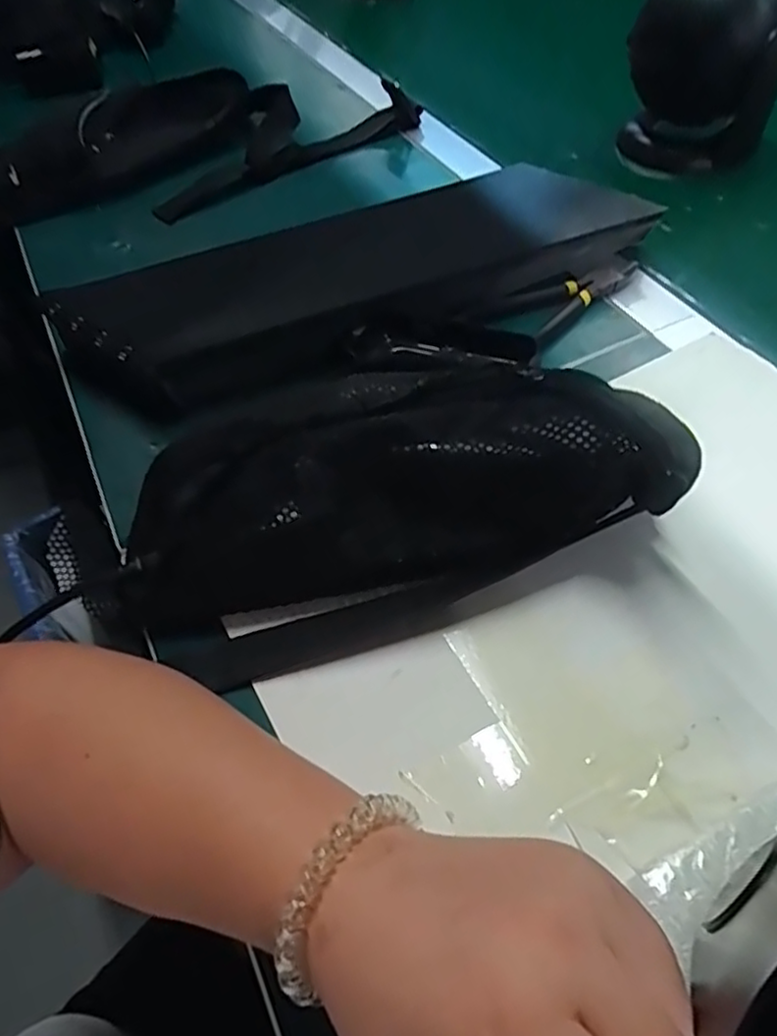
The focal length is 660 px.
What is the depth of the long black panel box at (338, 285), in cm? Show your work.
Edges: (74, 364), (661, 206)
Actual size ≈ 40.5 cm
Size in the image = √((661 − 74)² + (364 − 206)²) = 608 px
Distance = focal length × actual size ÷ size in the image = 660 × 40.5 ÷ 608 = 44.0 cm
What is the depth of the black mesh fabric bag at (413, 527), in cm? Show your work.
Edges: (135, 619), (633, 392)
Actual size ≈ 25.6 cm
Size in the image = √((633 − 135)² + (619 − 392)²) = 547 px
Distance = focal length × actual size ÷ size in the image = 660 × 25.6 ÷ 547 = 30.9 cm
